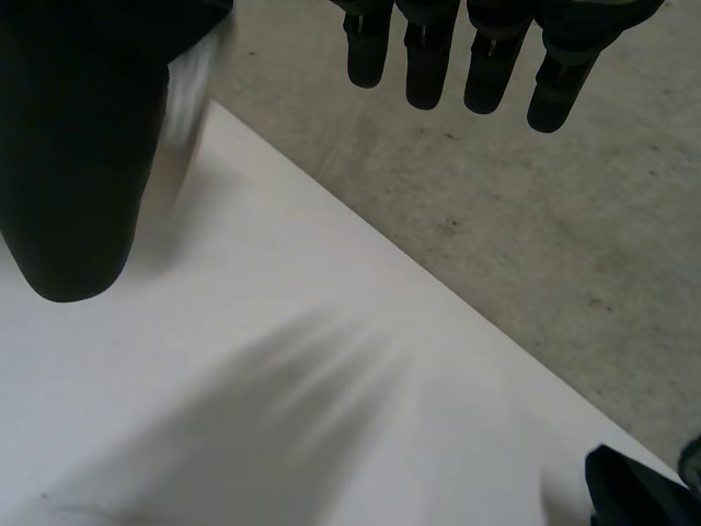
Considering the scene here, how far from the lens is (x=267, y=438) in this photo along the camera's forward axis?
0.24 m

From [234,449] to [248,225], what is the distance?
0.785 feet

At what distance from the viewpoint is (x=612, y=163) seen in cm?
50.1

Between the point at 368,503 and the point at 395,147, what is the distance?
478 millimetres

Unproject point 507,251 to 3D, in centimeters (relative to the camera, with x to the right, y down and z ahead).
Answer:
(21.3, -1.0, 57.0)

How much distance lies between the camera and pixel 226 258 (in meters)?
0.36

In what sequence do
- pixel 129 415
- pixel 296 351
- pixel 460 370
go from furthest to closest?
pixel 460 370 → pixel 296 351 → pixel 129 415

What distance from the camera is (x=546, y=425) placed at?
0.43 metres

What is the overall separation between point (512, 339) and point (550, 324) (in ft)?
0.17

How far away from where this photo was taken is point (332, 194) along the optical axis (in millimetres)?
651

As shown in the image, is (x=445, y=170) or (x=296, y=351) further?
(x=445, y=170)

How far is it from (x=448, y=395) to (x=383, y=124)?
394 mm

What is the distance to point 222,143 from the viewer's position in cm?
56.9

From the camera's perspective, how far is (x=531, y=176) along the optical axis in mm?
542

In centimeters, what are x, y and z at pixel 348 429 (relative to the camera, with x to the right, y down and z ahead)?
(0.1, 10.9, 27.7)

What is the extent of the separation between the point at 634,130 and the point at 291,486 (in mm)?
516

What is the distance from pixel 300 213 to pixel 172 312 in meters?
0.27

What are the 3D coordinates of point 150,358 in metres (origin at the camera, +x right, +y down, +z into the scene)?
(-0.110, 0.056, 0.241)

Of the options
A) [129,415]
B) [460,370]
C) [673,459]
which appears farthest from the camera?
[673,459]

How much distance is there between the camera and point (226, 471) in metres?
0.22

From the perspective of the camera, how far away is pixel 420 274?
0.59m

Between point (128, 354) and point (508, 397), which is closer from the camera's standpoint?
point (128, 354)

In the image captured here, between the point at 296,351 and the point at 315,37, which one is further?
the point at 315,37
